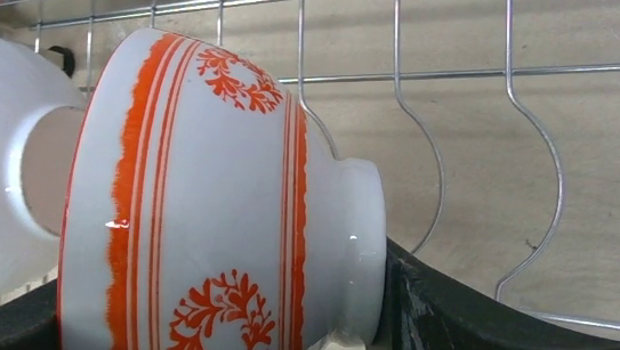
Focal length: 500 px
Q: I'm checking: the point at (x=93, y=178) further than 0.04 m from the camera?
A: Yes
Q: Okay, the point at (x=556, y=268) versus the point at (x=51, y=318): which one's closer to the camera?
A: The point at (x=51, y=318)
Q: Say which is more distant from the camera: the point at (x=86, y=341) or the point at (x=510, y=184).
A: The point at (x=510, y=184)
